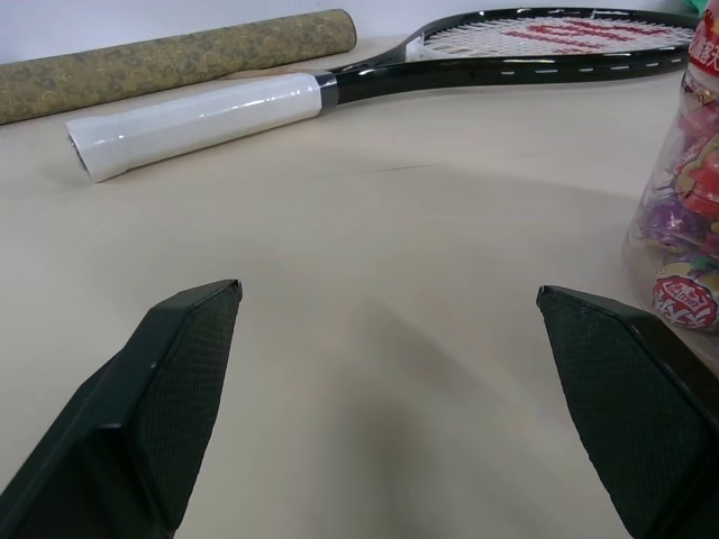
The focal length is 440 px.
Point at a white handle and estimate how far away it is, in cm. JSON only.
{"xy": [196, 118], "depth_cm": 26.1}
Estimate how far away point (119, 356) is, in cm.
6.5
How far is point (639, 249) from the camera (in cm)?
15.9
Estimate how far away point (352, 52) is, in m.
0.480
